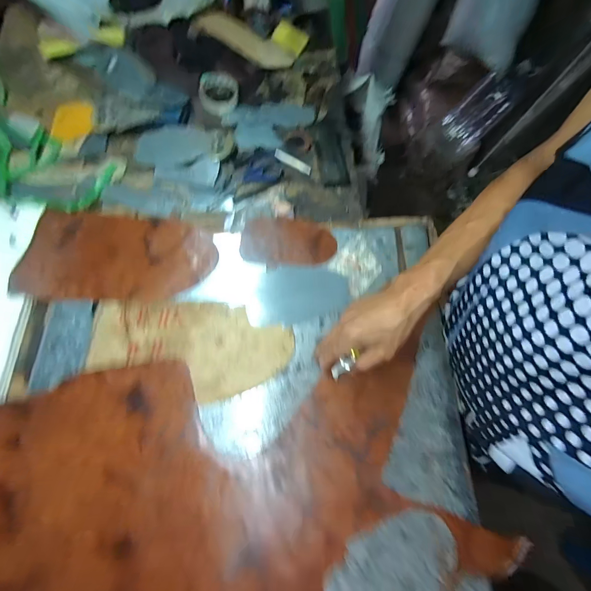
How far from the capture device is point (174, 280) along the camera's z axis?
0.52 m

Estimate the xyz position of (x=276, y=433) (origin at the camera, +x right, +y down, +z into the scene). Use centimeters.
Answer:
(-2.6, 19.2, 42.8)

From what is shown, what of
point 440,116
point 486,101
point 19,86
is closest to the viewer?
point 19,86

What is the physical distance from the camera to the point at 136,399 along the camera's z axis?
0.45 metres

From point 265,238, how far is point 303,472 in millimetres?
366

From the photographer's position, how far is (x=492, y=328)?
0.31 metres

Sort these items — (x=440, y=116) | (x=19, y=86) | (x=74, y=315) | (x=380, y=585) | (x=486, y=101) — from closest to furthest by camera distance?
(x=380, y=585) < (x=74, y=315) < (x=19, y=86) < (x=486, y=101) < (x=440, y=116)

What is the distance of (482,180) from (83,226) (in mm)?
1704

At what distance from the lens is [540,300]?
0.25 m

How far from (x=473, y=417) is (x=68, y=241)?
67.4cm

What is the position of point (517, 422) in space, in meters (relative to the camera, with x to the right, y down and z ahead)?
(0.214, 0.122, 0.297)

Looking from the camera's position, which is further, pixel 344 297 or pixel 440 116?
pixel 440 116

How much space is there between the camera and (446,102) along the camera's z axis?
5.021ft

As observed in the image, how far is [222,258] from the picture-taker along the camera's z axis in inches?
20.97

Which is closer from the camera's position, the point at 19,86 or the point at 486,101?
the point at 19,86

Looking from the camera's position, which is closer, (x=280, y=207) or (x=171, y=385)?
(x=171, y=385)

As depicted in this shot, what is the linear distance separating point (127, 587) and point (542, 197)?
0.60 metres

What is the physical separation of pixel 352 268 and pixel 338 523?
0.35 meters

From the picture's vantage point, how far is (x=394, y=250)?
20.48 inches

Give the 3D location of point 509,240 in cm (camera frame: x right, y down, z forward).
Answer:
(19.7, -5.1, 28.5)

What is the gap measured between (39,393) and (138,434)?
0.16m

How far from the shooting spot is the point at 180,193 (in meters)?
0.60

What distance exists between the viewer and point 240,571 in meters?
0.38
